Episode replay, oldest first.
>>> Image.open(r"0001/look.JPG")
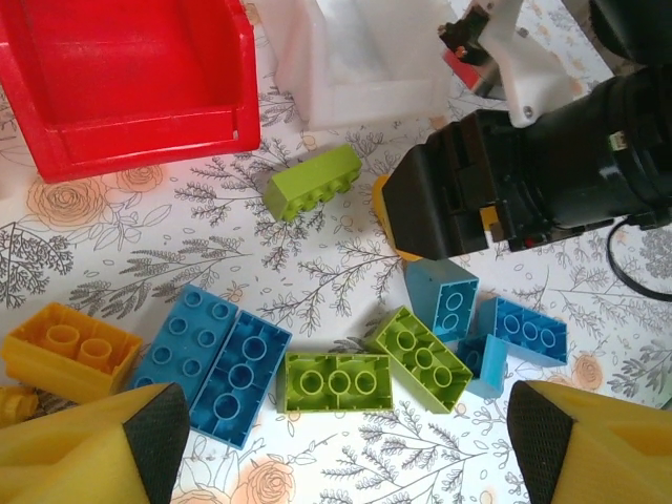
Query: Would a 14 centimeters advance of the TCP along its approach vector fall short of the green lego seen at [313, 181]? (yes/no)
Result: Yes
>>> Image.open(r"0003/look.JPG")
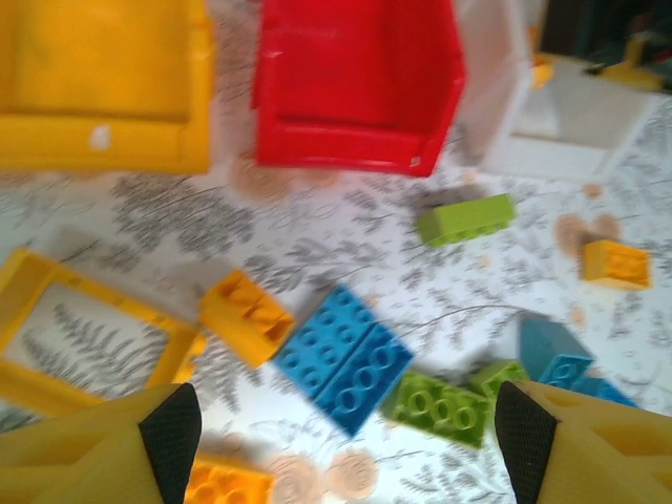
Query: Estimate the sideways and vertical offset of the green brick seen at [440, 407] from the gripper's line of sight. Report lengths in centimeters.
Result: Right 6.1 centimeters; down 12.7 centimeters
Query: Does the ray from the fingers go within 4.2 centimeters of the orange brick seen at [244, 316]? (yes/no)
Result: No
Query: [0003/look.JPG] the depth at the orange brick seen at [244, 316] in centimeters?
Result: 22.3 centimeters
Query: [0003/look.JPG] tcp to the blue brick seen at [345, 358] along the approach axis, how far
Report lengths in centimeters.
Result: 12.0 centimeters
